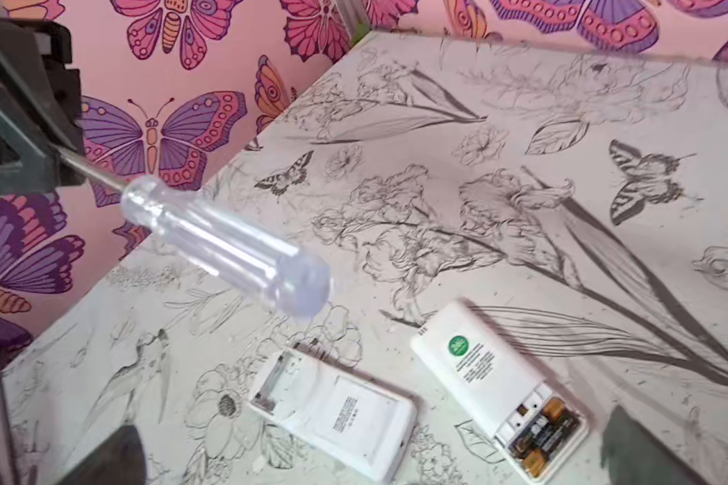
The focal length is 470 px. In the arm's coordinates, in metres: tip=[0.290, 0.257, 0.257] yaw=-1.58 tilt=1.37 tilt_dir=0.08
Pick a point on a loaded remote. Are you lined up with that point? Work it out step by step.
Loaded remote: at (494, 384)
Spot straight below the gripper: below the picture
Error right in the picture ≈ 0.000 m
Error up in the picture ≈ 0.125 m
Picture right, in the arm's axes = (cos(yaw), sin(yaw)) = (cos(-1.58), sin(-1.58)) = (-0.009, -1.000)
Picture up, in the arm's axes = (-sin(yaw), cos(yaw)) = (1.000, -0.009)
Move = error right · picture right + error up · picture up = 0.000 · (-0.009, -1.000) + 0.125 · (1.000, -0.009) = (0.125, -0.001) m
Target = tip + move = (0.290, 0.257) + (0.125, -0.001) = (0.415, 0.256) m
Length of the move = √(0.125² + (-0.001)²) = 0.125 m
Lined up (within 0.02 m)? 0.125 ≥ 0.02, so no
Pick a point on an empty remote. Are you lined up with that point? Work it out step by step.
Empty remote: at (340, 420)
Spot straight below the gripper: below the picture
Error right in the picture ≈ -0.118 m
Error up in the picture ≈ 0.124 m
Picture right, in the arm's axes = (cos(yaw), sin(yaw)) = (cos(-1.58), sin(-1.58)) = (-0.009, -1.000)
Picture up, in the arm's axes = (-sin(yaw), cos(yaw)) = (1.000, -0.009)
Move = error right · picture right + error up · picture up = -0.118 · (-0.009, -1.000) + 0.124 · (1.000, -0.009) = (0.125, 0.117) m
Target = tip + move = (0.290, 0.257) + (0.125, 0.117) = (0.415, 0.374) m
Length of the move = √(0.125² + 0.117²) = 0.171 m
Lined up (within 0.02 m)? 0.171 ≥ 0.02, so no
